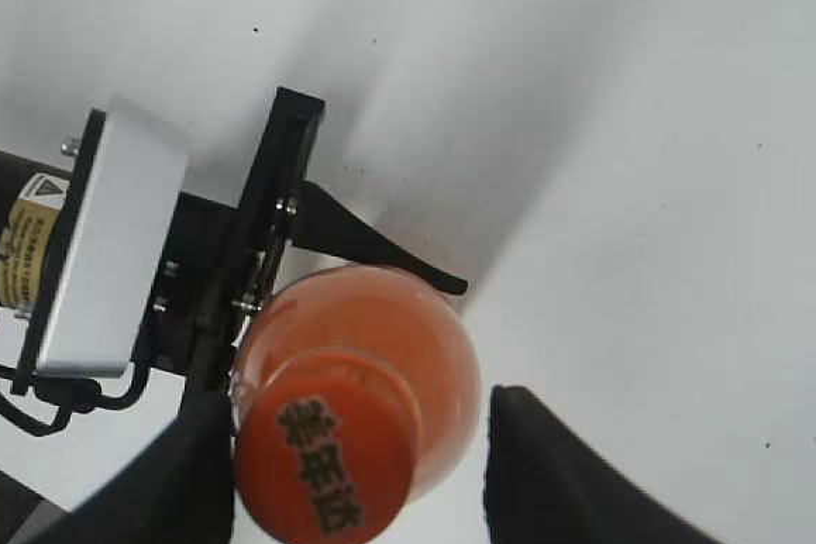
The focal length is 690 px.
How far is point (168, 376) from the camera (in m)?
0.36
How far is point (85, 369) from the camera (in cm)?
18.3
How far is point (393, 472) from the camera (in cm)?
10.9
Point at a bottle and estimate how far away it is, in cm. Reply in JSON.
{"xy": [357, 384], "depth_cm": 11.0}
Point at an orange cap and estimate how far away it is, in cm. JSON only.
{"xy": [326, 444], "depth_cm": 10.9}
